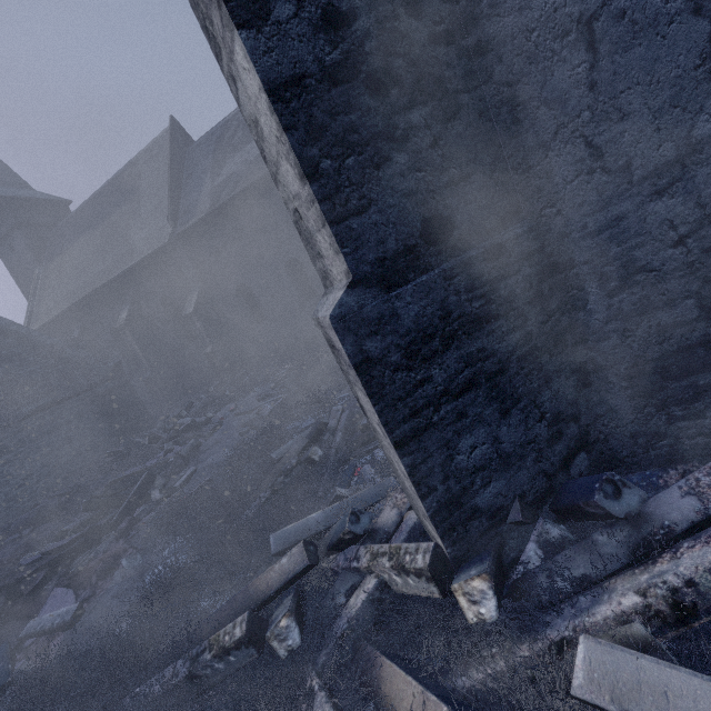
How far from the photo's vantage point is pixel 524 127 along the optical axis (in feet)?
6.56

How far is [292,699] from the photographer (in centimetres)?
210

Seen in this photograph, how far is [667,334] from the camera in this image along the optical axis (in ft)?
7.02

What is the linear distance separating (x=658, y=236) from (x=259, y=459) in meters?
5.63

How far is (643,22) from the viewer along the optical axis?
1729 millimetres

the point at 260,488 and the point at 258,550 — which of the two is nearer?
the point at 258,550

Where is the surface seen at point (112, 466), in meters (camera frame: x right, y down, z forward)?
(-7.33, 3.34, 10.73)

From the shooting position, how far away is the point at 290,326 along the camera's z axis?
53.2 ft

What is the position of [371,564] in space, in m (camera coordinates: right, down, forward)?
(0.12, 1.51, 2.56)

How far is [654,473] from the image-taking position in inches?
93.4

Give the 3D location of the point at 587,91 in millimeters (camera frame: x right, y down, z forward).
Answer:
(1220, -1390, 1873)

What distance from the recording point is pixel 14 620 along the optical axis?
4734mm

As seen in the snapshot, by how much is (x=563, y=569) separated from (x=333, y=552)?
1.73m

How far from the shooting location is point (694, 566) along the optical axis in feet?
5.40

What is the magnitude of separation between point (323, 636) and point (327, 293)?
2402 mm

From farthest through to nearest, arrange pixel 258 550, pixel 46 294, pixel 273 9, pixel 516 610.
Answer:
pixel 46 294 > pixel 258 550 > pixel 516 610 > pixel 273 9

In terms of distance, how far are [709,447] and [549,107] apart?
7.57 ft

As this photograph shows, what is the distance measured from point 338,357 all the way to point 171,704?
2669mm

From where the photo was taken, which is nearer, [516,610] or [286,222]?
[516,610]

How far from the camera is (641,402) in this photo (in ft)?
7.57

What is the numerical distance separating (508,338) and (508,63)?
149cm

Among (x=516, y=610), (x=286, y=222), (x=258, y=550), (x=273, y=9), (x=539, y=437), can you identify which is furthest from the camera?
(x=286, y=222)
